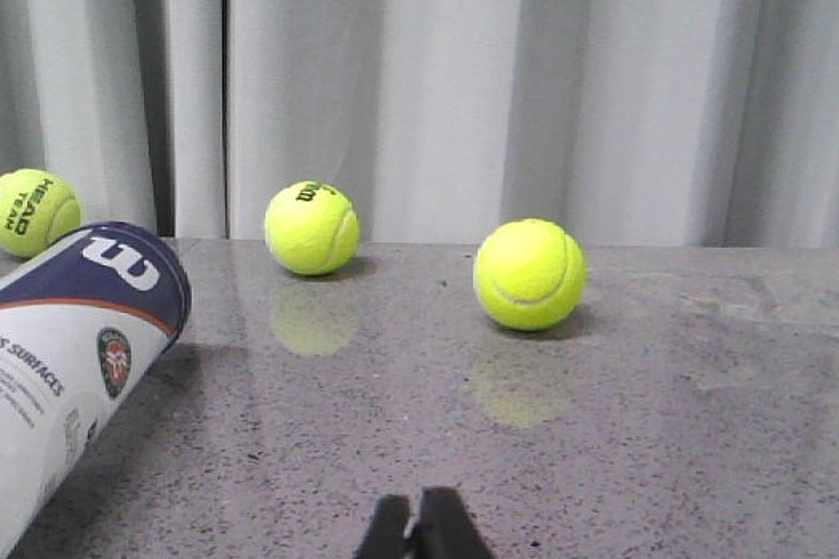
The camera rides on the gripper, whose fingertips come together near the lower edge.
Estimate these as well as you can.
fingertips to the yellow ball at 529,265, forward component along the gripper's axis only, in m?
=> Still 0.331 m.
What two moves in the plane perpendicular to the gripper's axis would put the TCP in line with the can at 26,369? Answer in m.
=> In the tool frame, pointing the fingers straight at the can at 26,369 calls for a shift of 0.136 m to the left and 0.033 m down.
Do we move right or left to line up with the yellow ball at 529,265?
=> I'd say right.
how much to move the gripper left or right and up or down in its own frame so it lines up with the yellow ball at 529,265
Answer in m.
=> It's 0.058 m to the right and 0.047 m down.
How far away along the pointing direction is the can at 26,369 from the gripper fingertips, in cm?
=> I'd say 14.7 cm.
